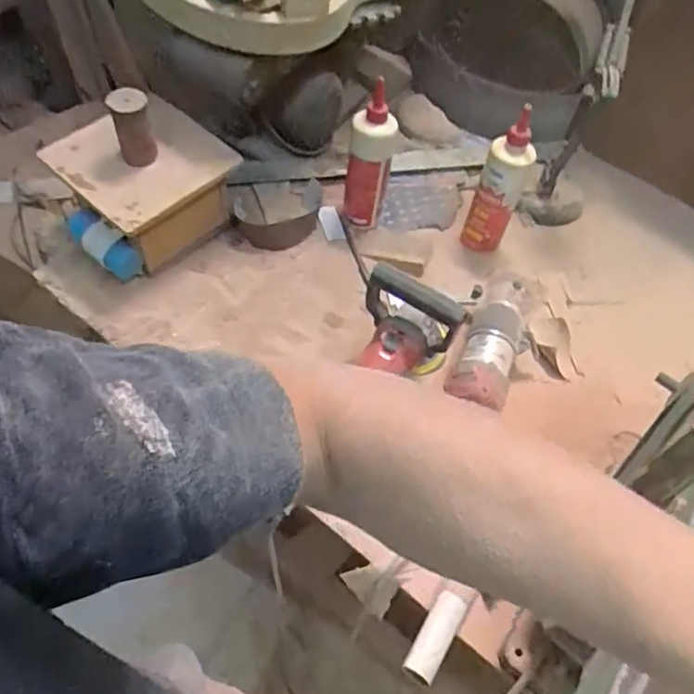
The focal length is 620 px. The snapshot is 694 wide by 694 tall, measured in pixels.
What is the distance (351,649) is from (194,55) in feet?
3.45

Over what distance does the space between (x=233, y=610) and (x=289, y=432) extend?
117.6 cm

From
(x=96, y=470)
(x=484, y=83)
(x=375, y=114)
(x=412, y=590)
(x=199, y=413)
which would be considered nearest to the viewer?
(x=96, y=470)

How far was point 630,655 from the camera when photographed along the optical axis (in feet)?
0.72

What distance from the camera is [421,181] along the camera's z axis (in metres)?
1.09

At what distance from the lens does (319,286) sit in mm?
928

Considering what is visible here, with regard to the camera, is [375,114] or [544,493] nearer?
[544,493]

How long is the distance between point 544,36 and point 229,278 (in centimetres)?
69.1

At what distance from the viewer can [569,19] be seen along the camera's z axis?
103.6 centimetres

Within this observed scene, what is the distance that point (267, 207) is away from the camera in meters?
1.03

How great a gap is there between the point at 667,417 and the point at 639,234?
569 mm

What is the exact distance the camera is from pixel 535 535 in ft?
0.78

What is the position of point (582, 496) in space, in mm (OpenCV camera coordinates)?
(91, 58, 239)

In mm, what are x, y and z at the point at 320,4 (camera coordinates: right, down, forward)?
(-34, -440, 796)

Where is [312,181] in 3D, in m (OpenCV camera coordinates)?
(-0.057, -0.273, 1.021)

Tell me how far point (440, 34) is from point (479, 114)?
0.575 ft

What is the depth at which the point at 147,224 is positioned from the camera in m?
0.80

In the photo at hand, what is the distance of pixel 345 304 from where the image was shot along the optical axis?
3.018 ft

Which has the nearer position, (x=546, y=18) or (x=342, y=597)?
(x=546, y=18)

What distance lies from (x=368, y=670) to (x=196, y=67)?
1.08 metres

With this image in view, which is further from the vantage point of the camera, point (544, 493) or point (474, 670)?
point (474, 670)

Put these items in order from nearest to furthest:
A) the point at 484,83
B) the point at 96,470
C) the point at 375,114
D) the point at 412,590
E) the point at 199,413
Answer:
the point at 96,470 < the point at 199,413 < the point at 412,590 < the point at 375,114 < the point at 484,83

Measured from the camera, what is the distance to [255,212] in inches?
40.42
